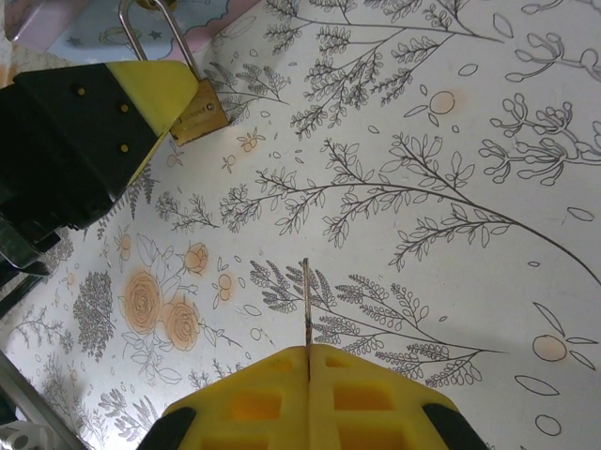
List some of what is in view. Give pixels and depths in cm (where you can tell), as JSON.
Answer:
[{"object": "padlock", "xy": [199, 112], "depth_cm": 18.5}, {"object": "key", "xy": [307, 300]}, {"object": "worktop", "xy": [451, 141], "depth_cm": 13.2}]

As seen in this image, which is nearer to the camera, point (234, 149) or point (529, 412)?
point (529, 412)

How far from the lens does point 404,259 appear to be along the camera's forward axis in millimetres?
138

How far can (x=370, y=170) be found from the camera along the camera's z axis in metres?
0.149

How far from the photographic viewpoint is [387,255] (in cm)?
14.2

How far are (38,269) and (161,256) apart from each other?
0.202 feet

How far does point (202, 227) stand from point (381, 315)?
0.112 metres

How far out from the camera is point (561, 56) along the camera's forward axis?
115 millimetres

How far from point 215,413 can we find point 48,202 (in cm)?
13.7

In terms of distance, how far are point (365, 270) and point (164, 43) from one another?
17.1 cm

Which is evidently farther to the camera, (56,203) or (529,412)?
(56,203)

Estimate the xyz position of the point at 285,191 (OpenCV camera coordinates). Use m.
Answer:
(-0.009, -0.016, 0.173)

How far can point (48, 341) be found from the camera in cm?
29.8

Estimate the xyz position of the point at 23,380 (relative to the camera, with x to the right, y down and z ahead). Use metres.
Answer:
(-0.247, 0.138, 0.321)

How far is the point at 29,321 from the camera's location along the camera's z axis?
322mm

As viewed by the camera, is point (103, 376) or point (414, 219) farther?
point (103, 376)

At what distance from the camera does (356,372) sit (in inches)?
2.96

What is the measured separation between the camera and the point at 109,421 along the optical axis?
0.782 ft
